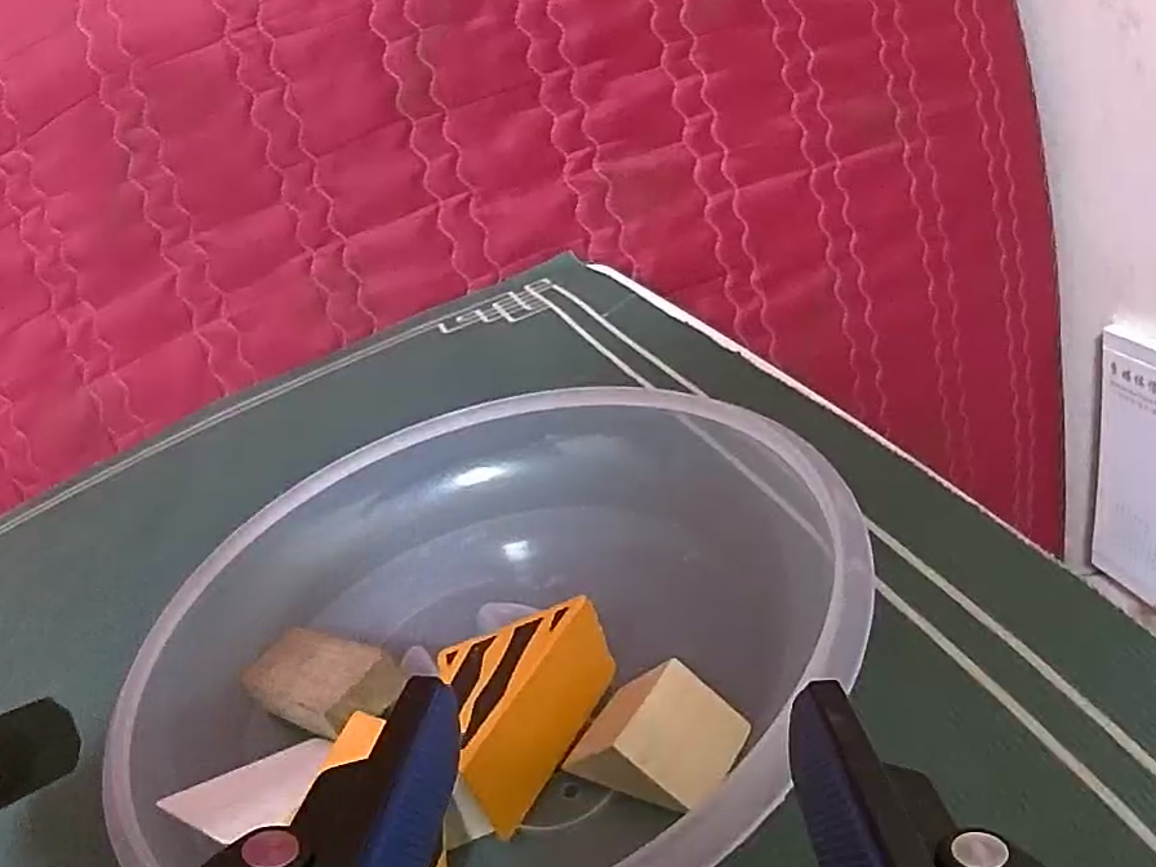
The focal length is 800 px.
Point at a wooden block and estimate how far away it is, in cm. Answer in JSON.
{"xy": [663, 741], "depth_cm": 17.4}
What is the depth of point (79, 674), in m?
0.283
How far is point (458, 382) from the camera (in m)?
0.429
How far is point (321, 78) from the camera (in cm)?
46.8
